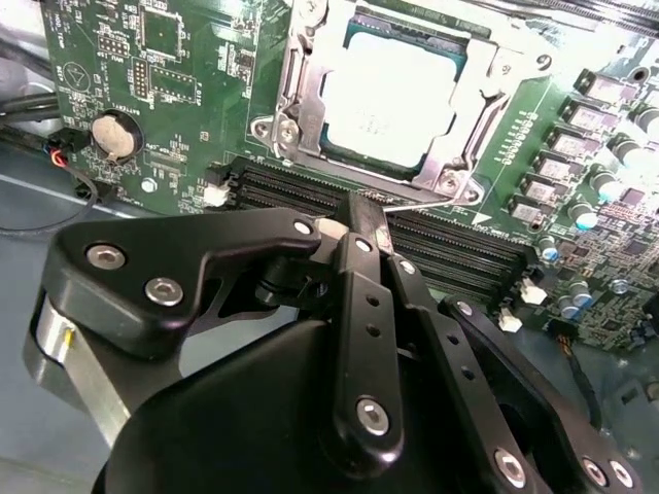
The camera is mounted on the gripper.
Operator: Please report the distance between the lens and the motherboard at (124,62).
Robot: Approx. 17.0cm
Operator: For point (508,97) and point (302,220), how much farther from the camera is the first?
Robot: Approx. 2.7cm
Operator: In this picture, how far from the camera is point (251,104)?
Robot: Approx. 17.1cm
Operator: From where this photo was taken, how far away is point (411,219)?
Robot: Approx. 18.9cm
